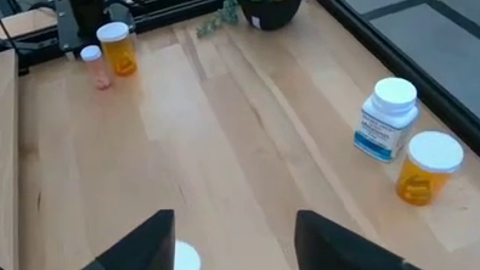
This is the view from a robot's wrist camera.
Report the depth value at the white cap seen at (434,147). 36.2 cm
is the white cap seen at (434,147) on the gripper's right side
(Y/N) Y
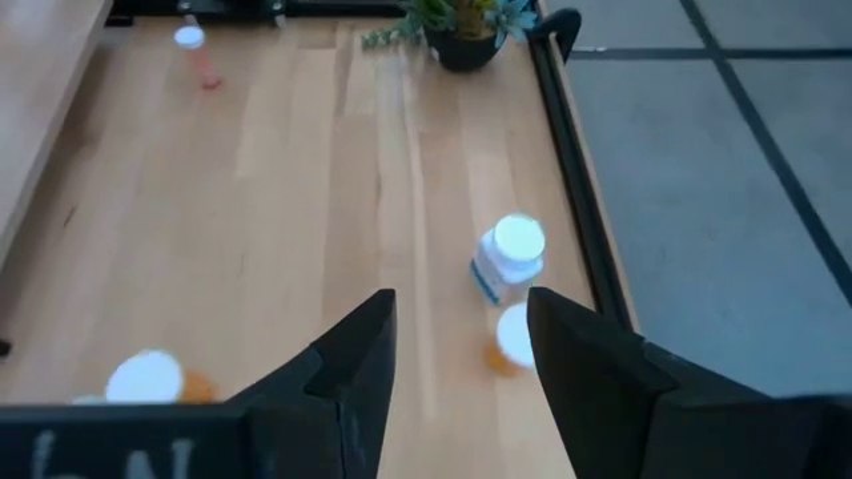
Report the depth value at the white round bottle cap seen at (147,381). 27.8 cm
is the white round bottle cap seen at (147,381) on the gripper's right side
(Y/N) N
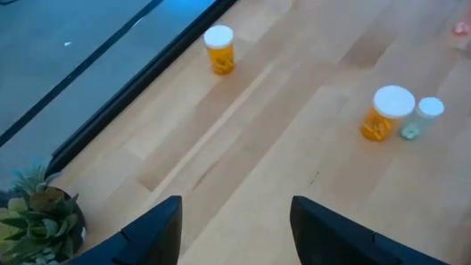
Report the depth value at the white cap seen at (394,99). 34.7 cm
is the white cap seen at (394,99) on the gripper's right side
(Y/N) Y
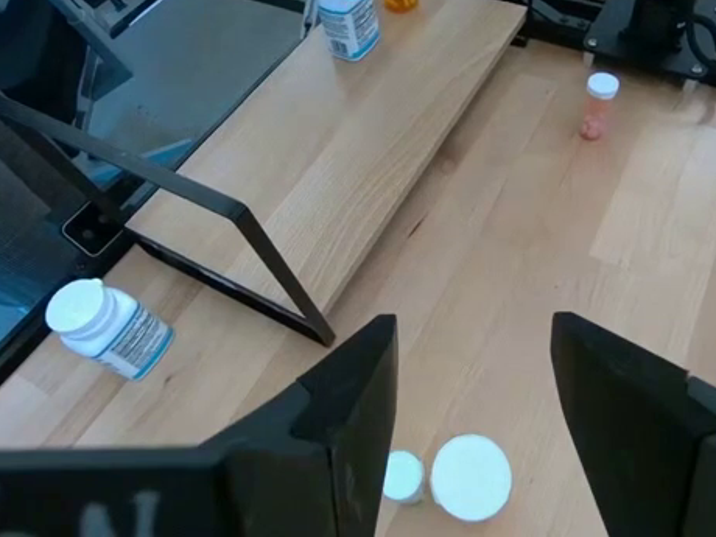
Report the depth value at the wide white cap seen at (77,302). 34.0 cm
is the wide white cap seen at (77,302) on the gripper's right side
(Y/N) N
